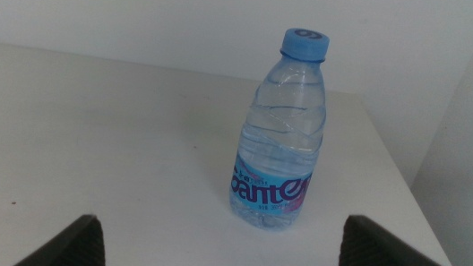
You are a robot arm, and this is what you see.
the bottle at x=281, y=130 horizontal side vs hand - right
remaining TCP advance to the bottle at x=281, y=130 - 18.2 cm
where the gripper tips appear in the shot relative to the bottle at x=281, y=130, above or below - below
